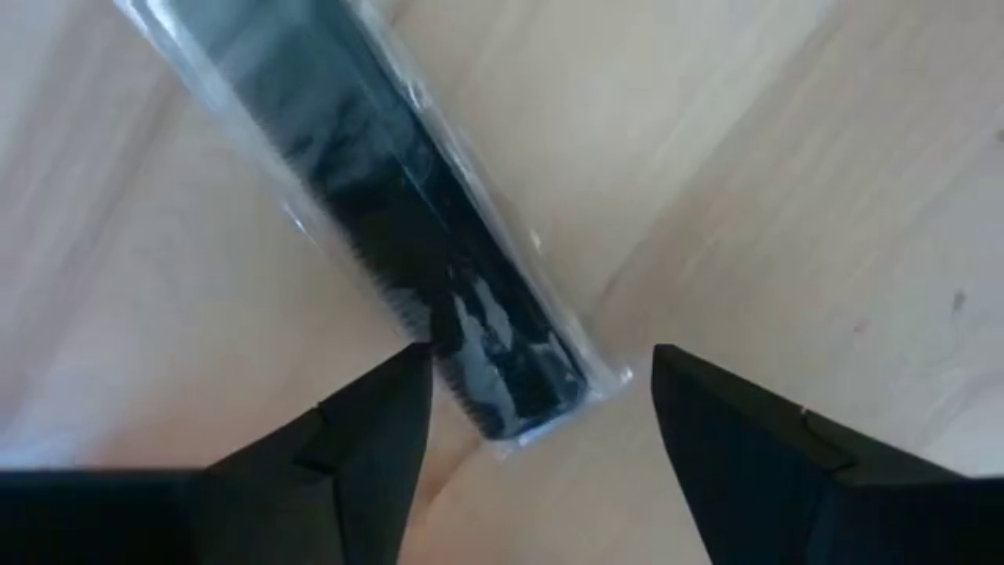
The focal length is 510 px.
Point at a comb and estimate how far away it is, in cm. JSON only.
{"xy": [298, 61], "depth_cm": 10.0}
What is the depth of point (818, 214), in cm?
11.1
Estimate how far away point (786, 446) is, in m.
0.065
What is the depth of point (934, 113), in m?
0.106
